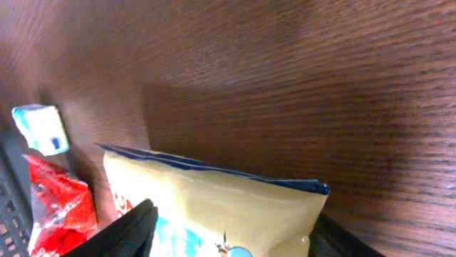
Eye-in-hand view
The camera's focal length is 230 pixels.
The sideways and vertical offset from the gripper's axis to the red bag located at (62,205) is 176 mm to the left and 107 mm down.
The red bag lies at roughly 246 mm from the camera.
